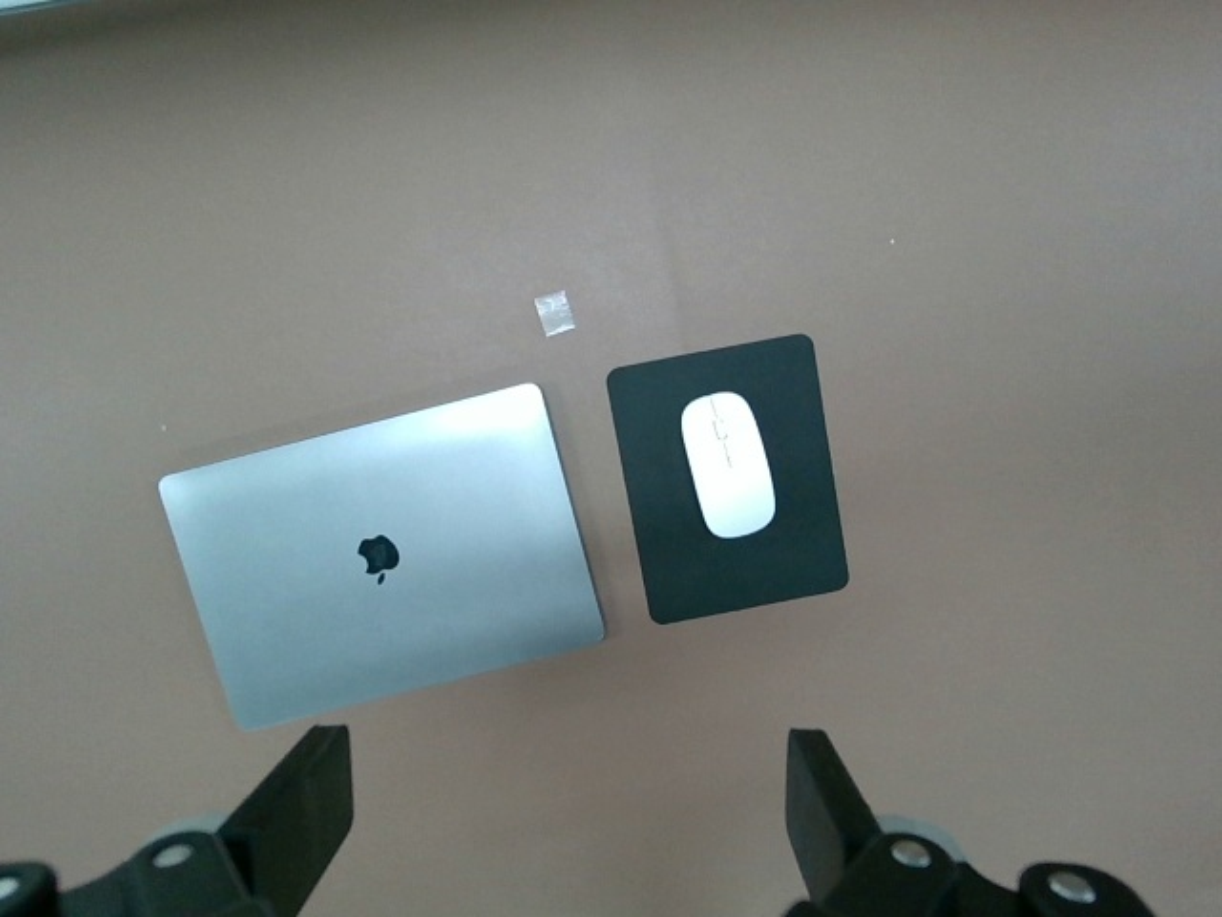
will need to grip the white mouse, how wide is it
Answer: 5.9 centimeters.
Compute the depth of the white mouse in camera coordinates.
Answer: 57.8 centimeters.
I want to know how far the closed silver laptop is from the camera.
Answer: 56.9 centimeters.
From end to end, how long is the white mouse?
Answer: 11.5 centimeters.
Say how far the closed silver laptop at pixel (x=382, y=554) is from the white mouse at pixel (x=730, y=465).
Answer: 27.7 centimeters.
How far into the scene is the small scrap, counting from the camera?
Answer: 56.3 centimeters.
